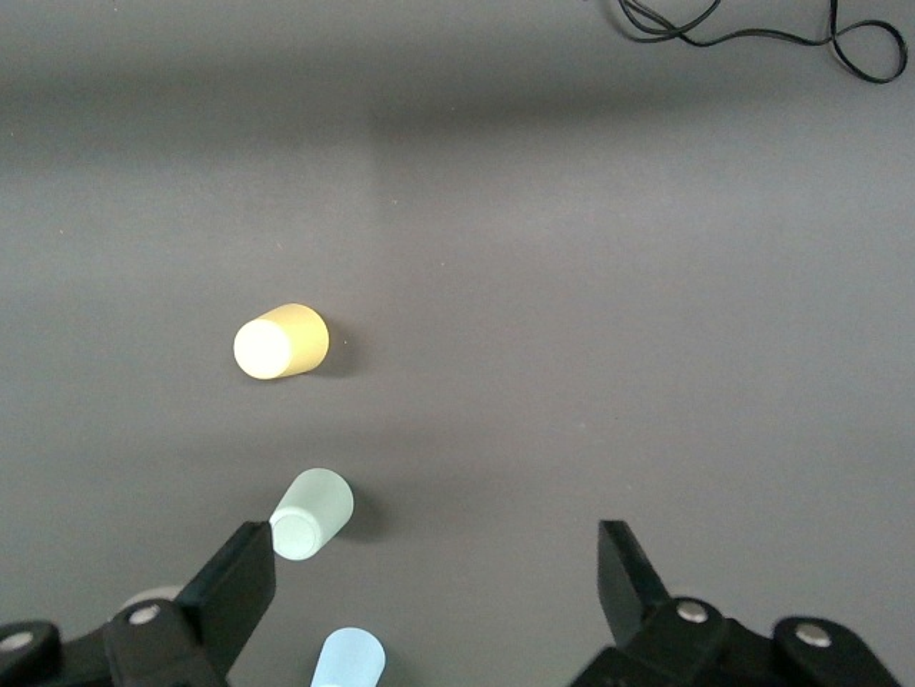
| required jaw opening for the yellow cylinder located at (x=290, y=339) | 6.5 centimetres. |
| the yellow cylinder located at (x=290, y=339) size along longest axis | 9.9 centimetres. |
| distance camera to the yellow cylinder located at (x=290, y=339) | 52.7 centimetres. |
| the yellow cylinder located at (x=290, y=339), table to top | 8.4 centimetres. |
